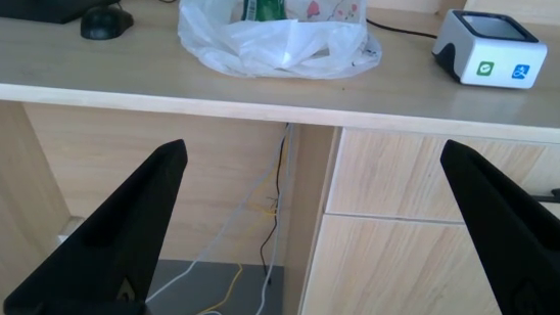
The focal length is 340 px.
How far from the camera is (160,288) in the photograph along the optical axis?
1.119m

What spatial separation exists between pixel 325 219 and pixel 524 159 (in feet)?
0.762

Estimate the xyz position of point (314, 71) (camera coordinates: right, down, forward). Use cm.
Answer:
(3.7, -9.1, 35.6)

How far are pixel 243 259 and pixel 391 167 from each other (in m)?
0.920

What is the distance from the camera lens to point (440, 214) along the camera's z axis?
1.326 feet

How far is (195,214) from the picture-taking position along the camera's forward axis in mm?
1063

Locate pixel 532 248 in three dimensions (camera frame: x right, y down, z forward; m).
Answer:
(0.062, 0.022, 0.078)

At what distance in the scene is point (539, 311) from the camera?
75 mm

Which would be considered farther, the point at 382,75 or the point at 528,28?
the point at 528,28

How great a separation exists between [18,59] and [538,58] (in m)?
0.579

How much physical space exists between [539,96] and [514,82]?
0.107ft

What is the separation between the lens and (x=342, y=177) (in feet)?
1.225

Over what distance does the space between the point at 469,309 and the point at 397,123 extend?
0.400 meters

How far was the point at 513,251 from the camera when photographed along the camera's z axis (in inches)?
3.35

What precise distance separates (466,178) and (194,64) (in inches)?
13.55

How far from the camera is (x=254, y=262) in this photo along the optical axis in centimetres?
118.0

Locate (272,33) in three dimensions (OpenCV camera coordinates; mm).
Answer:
(-6, -108, 294)

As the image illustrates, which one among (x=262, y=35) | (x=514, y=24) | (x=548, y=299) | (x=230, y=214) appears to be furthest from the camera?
(x=230, y=214)

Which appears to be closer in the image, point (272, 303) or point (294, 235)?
point (294, 235)

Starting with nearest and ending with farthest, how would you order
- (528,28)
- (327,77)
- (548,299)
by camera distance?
(548,299) → (327,77) → (528,28)

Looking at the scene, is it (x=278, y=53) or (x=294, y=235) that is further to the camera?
(x=294, y=235)

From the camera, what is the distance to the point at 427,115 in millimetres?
326

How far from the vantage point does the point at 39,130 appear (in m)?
0.894
